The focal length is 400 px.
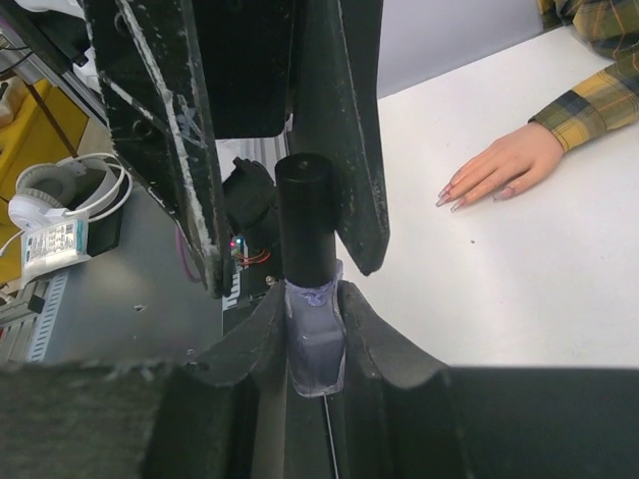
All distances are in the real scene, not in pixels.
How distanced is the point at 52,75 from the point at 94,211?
23.7 cm

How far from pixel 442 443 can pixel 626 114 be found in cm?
60.3

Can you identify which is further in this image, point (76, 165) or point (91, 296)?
point (76, 165)

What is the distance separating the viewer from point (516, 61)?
25.98 inches

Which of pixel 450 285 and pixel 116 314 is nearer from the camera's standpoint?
pixel 450 285

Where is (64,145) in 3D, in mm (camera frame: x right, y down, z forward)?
(-1659, -613, 2577)

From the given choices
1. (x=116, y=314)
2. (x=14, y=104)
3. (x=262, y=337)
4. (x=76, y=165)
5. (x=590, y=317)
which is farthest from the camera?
(x=14, y=104)

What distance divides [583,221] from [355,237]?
466mm

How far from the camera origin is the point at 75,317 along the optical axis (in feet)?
2.21

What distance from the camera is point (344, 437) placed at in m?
0.42

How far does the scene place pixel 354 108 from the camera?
0.326 ft

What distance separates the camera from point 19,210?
28.36 inches

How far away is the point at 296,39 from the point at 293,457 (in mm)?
416

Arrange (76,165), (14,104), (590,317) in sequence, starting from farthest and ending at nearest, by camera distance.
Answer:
(14,104), (76,165), (590,317)

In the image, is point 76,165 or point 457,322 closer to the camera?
point 457,322

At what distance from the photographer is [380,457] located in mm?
68

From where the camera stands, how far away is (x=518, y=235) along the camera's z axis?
481 millimetres

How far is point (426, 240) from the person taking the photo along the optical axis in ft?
1.72

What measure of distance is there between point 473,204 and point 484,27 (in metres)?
0.41

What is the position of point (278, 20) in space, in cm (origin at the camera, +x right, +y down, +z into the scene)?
(-1.3, -7.2, 13.1)

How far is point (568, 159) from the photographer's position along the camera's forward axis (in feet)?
1.69

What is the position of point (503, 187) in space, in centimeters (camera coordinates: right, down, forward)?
(24.1, -6.8, 51.7)

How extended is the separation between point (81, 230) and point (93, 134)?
7.967ft
